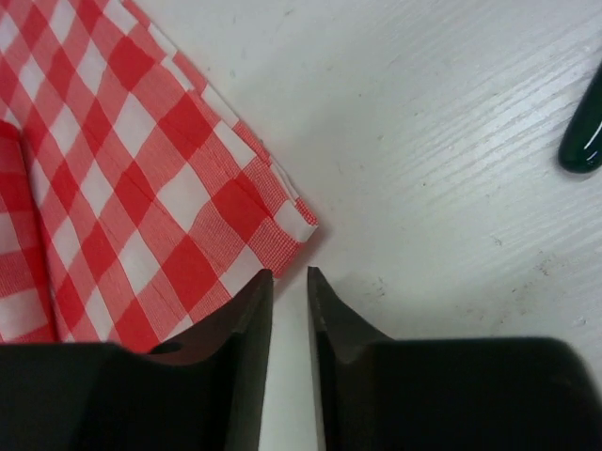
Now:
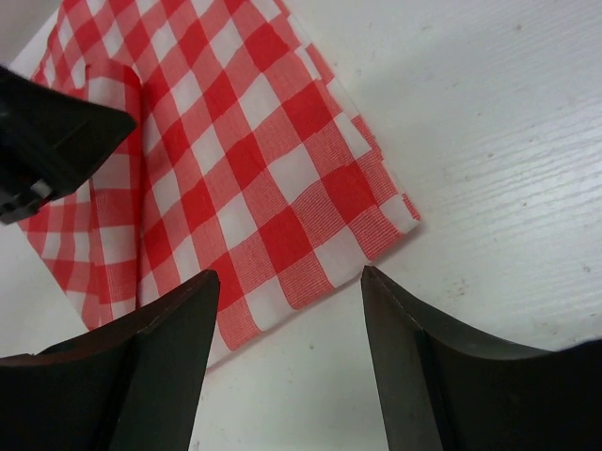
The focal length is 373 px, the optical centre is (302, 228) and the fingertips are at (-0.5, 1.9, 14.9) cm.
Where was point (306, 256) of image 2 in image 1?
[213, 287]
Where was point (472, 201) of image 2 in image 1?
[372, 191]
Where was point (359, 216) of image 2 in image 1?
[256, 232]
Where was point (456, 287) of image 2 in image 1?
[375, 288]
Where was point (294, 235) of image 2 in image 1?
[197, 265]
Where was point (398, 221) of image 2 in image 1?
[293, 230]
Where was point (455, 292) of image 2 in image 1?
[376, 294]
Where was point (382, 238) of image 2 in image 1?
[282, 252]
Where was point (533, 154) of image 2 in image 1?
[422, 128]
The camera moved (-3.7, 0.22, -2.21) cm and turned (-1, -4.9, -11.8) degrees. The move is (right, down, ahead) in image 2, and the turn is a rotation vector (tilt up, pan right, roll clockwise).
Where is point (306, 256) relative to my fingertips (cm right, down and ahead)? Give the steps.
Match in image 1: (213, 287)
Lens distortion: small
Corrected for the turn = (213, 287) rotated by (1, 4.9, 11.8) degrees = (237, 264)
Parallax in x = 237 - 306 = -69 px
Pixels from centre = 237 - 302 = -65 px
Depth = (focal length × move right - pixels from centre × move ahead) / parallax = (373 × (-3.7) - (-65) × (-2.21)) / (-69) = (-1380.1 - 143.65) / (-69) = -1523.75 / (-69) = 22.1 cm
Right of the camera = (x - centre x) × depth / focal length = (306 - 302) × 22.1 / 373 = 0.2 cm
Down from the camera = (y - centre y) × depth / focal length = (256 - 228) × 22.1 / 373 = 1.7 cm
Offset = (right, down, depth) - fingertips = (0.2, 1.7, 22.1) - (-0.5, 1.9, 14.9) = (0.7, -0.2, 7.2) cm
Between the fingers? no
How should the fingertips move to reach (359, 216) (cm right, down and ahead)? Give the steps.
Match in image 1: (256, 232)
Lens distortion: small
Corrected for the turn = (256, 232) rotated by (1, 4.9, 11.8) degrees = (289, 219)
Parallax in x = 289 - 359 = -70 px
Pixels from centre = 289 - 302 = -13 px
Depth = (focal length × move right - pixels from centre × move ahead) / parallax = (373 × (-3.7) - (-13) × (-2.21)) / (-70) = (-1380.1 - 28.73) / (-70) = -1408.83 / (-70) = 20.1 cm
Right of the camera = (x - centre x) × depth / focal length = (359 - 302) × 20.1 / 373 = 3.1 cm
Down from the camera = (y - centre y) × depth / focal length = (216 - 228) × 20.1 / 373 = -0.6 cm
Offset = (right, down, depth) - fingertips = (3.1, -0.6, 20.1) - (-0.5, 1.9, 14.9) = (3.6, -2.5, 5.2) cm
Between the fingers? no
